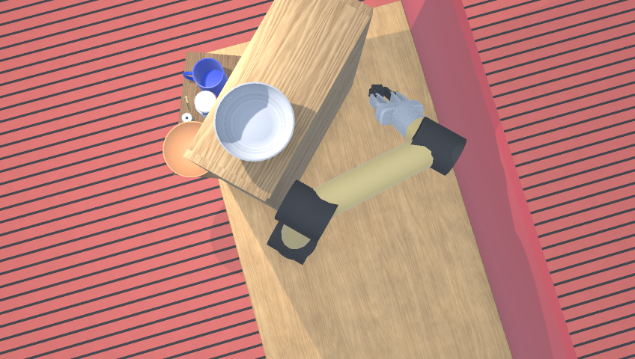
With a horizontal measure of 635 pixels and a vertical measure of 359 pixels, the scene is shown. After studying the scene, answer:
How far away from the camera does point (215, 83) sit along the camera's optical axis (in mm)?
1592

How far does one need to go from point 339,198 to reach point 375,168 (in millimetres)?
103

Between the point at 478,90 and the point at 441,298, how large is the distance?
2.056 ft

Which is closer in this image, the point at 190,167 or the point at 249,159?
the point at 249,159

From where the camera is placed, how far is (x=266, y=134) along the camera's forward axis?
104.3 centimetres

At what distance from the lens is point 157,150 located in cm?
230.7

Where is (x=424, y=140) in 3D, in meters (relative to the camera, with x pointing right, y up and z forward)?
(0.234, 0.084, 1.172)

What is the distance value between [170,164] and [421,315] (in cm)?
83.3

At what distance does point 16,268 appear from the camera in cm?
225.0

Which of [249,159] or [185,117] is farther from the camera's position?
[185,117]

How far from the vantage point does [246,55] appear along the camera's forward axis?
1062 millimetres

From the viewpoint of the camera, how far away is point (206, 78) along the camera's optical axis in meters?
1.593

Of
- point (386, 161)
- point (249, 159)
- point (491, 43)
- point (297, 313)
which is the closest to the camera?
point (249, 159)

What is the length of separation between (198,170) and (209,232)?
775 millimetres

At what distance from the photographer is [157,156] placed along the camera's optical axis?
7.562 feet

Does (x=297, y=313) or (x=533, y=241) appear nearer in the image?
(x=533, y=241)

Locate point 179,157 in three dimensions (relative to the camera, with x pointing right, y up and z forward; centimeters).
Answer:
(-40.1, 6.4, 156.4)

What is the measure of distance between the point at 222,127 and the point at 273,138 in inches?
3.96

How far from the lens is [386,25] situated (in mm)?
1622

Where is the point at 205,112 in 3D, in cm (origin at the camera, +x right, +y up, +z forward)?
(-29.8, 17.8, 143.3)

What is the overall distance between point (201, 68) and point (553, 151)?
5.185ft

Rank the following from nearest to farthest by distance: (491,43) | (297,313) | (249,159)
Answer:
1. (249,159)
2. (297,313)
3. (491,43)

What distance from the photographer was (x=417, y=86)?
5.263 ft
